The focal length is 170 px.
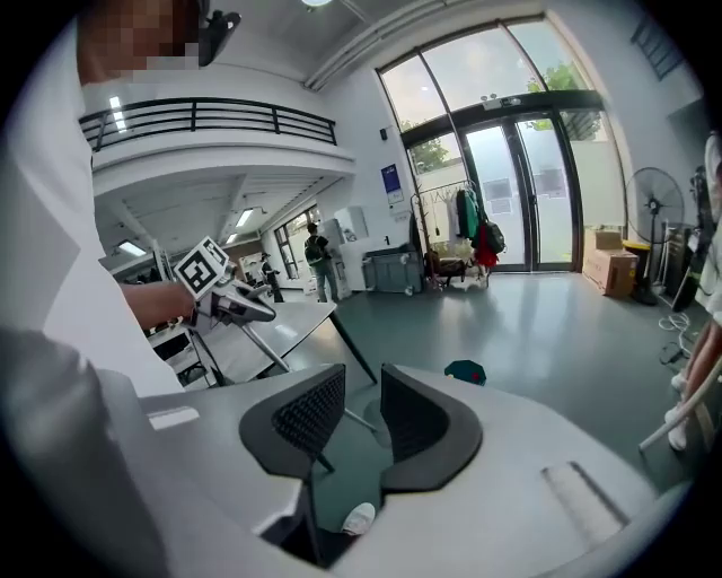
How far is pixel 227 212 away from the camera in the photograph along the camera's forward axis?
2908mm

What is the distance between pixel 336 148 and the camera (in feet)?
8.14

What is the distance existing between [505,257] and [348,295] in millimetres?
2898

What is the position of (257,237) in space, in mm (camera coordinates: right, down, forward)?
(-3267, -1399, 4852)

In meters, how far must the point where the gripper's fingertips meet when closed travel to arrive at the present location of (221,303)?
0.27

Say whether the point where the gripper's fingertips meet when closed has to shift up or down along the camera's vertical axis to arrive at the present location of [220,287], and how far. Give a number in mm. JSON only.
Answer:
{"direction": "up", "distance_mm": 44}

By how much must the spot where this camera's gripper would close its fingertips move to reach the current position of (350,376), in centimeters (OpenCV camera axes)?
(-7.8, 72.4, 118.3)

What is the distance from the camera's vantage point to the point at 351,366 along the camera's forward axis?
1.41 meters

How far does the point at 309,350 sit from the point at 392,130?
11.325 ft

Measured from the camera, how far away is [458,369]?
816 millimetres

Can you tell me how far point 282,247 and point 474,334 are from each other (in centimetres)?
508.1

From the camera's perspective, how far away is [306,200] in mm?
3910

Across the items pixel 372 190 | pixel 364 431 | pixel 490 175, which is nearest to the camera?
pixel 364 431

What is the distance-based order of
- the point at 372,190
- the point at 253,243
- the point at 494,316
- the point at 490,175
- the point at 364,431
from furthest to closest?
the point at 253,243
the point at 372,190
the point at 490,175
the point at 494,316
the point at 364,431

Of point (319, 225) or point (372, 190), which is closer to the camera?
point (372, 190)

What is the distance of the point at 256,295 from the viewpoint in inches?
12.12

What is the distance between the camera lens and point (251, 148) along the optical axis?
5.062 ft

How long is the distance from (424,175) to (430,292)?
6.377ft

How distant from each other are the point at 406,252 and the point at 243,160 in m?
2.51

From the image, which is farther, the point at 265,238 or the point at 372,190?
the point at 265,238

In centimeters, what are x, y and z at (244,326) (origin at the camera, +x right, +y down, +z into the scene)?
(-22.9, 8.9, 29.2)

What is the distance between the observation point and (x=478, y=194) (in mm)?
2091

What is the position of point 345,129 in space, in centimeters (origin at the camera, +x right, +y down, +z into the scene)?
(-28.8, -294.5, 263.8)

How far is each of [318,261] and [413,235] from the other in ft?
5.86

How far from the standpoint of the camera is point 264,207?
12.100 feet

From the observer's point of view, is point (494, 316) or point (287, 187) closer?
point (494, 316)

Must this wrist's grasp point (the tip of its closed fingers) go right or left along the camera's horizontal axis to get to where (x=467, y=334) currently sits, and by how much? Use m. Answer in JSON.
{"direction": "right", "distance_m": 0.971}
